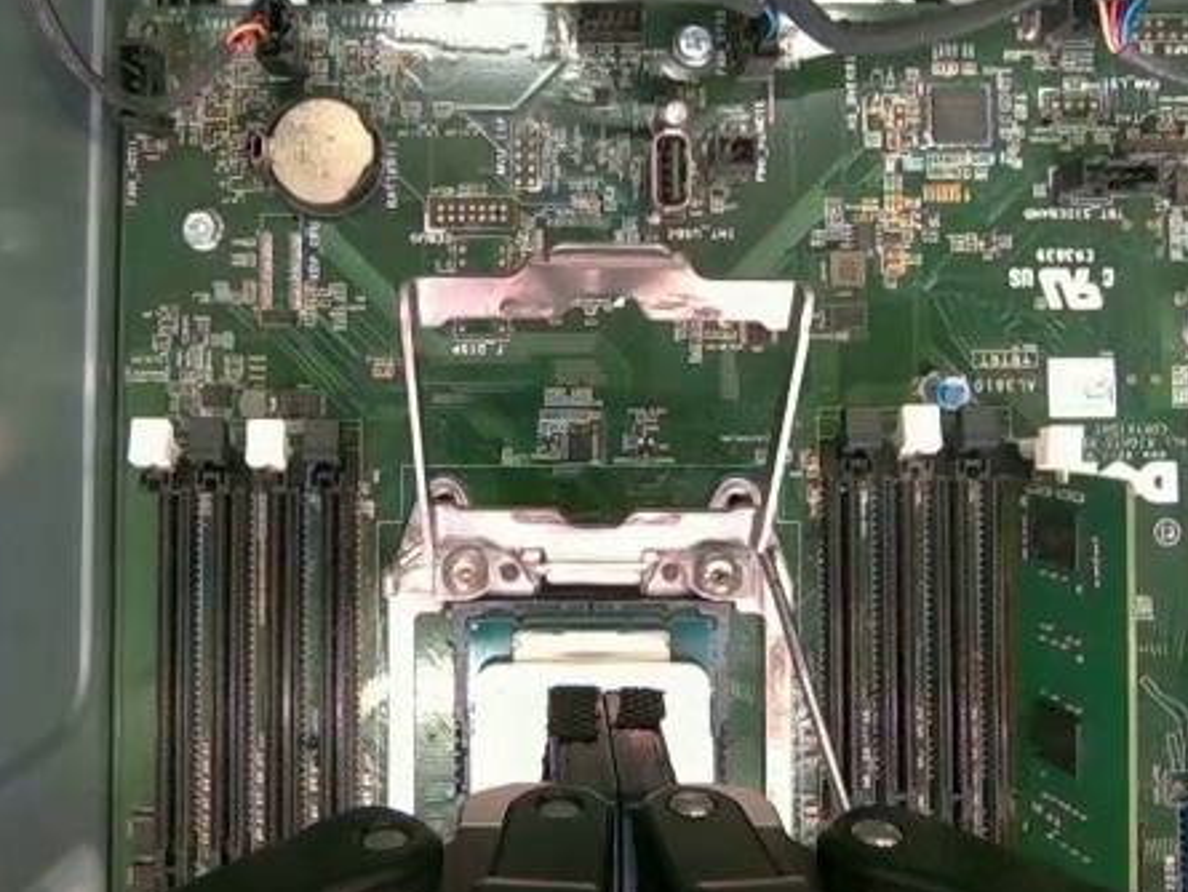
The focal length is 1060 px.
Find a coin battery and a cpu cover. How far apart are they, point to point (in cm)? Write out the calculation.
Coin battery: pixel (319, 156), depth ≈ 19.8 cm
Cpu cover: pixel (607, 281), depth ≈ 20.1 cm
Difference across the image ≈ 5.9 cm
Depth difference = 20.1 - 19.8 = 0.3 cm
Straight-line distance = √(difference across the image² + depth difference²) = √(5.9² + 0.3²) = 5.9 cm
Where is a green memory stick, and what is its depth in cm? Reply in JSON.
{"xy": [1066, 660], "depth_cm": 17.9}
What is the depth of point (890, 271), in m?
0.202
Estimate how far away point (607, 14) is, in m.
0.202
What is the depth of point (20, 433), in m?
0.171
